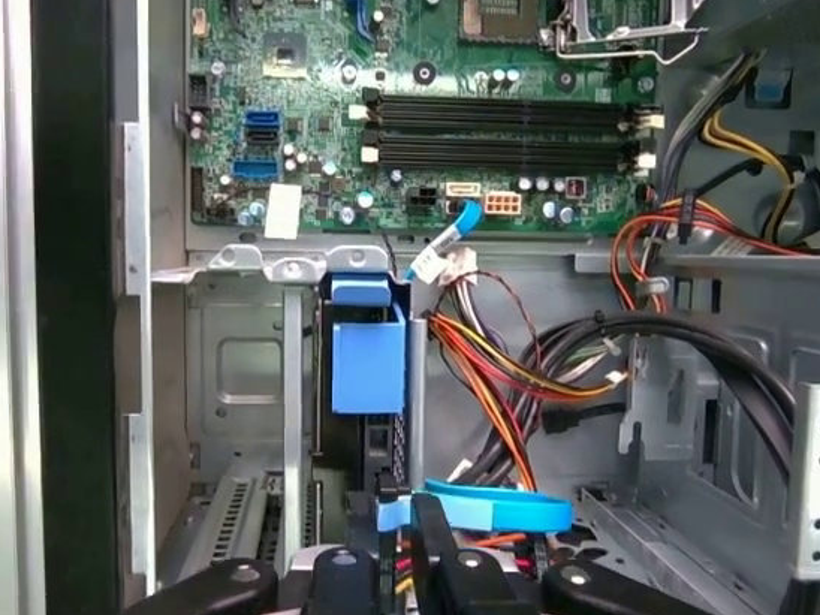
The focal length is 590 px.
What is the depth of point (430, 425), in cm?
33.2
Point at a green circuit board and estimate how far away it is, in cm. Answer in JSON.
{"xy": [294, 59], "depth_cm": 29.7}
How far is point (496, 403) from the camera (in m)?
0.263
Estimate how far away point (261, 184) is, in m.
0.298
